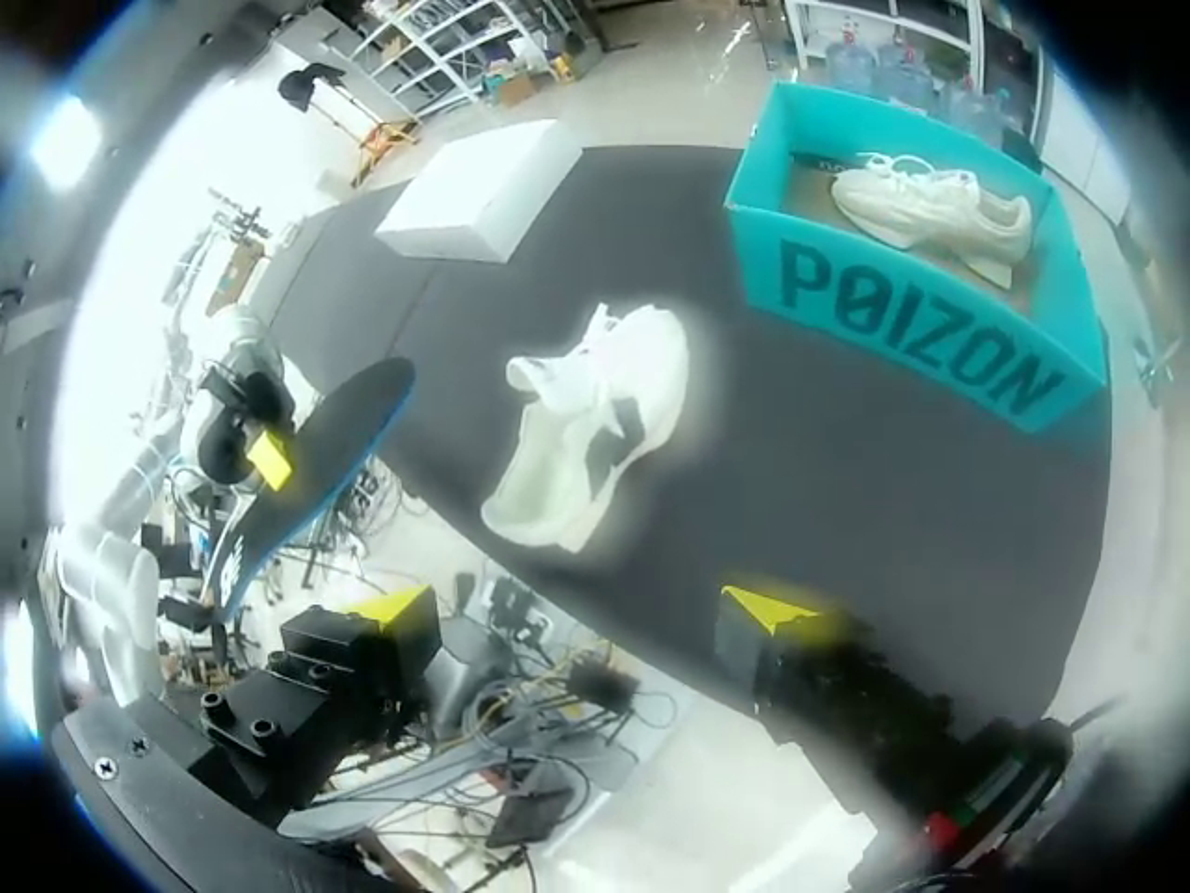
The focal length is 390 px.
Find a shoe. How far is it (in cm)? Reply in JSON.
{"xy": [605, 400], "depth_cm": 36.0}
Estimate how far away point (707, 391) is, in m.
0.405
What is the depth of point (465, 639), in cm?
110.7
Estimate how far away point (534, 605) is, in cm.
113.2
